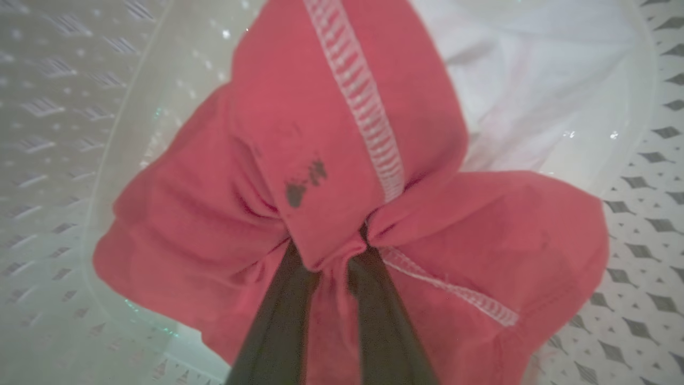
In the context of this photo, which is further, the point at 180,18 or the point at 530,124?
the point at 530,124

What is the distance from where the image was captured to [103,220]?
0.106 metres

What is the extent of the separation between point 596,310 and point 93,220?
0.209 meters

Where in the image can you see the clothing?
[347,122]

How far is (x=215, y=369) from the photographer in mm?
143

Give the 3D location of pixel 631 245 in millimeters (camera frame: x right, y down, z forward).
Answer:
(119, 25, 100)

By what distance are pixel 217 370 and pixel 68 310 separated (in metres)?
0.079

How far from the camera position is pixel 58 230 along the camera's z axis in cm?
9.1

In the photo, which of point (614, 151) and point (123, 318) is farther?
point (123, 318)

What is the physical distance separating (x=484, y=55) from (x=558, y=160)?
0.196ft

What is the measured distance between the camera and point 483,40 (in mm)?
96

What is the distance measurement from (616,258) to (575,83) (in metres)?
0.074

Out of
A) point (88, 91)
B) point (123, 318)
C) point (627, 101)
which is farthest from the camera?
point (123, 318)

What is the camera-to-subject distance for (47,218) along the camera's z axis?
0.085 metres

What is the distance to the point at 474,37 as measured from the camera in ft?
0.313

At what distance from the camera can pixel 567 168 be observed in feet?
0.377

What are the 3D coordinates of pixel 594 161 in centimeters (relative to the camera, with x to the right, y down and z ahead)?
(11.2, -1.0, 11.1)

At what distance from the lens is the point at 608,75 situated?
0.094 meters
